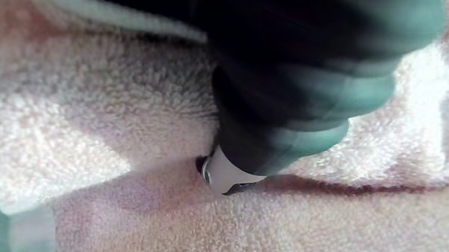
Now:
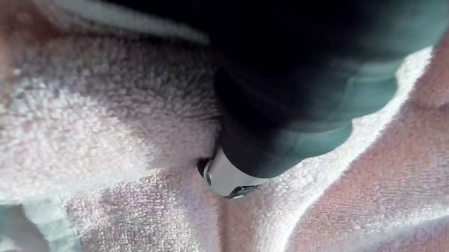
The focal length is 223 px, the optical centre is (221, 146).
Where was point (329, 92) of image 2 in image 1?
on the gripper
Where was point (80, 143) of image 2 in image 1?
moved
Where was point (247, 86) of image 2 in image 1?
on the gripper
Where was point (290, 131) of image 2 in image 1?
on the gripper
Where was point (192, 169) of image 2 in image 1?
moved
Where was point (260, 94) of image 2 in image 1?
on the gripper
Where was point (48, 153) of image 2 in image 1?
moved
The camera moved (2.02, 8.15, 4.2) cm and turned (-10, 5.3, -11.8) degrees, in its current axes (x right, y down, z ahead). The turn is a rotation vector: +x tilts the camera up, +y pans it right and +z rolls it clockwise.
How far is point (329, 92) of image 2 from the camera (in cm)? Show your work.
In image 1: it moves with the camera, so can't triangulate
Depth by eye ≈ 5.6 cm
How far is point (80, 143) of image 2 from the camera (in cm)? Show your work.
In image 1: it moved, so can't triangulate
Depth by eye ≈ 9.3 cm
